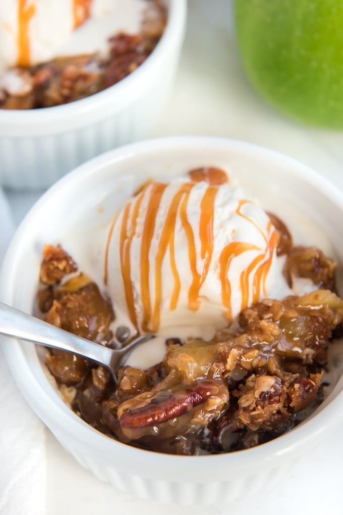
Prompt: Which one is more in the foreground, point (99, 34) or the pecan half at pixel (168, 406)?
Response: pecan half at pixel (168, 406)

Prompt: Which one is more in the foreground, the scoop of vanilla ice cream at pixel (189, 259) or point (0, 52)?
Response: scoop of vanilla ice cream at pixel (189, 259)

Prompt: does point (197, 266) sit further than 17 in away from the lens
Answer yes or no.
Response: no

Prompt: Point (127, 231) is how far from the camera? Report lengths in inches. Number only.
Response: 11.9

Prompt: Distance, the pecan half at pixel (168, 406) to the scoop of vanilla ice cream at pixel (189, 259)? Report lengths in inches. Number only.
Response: 1.9

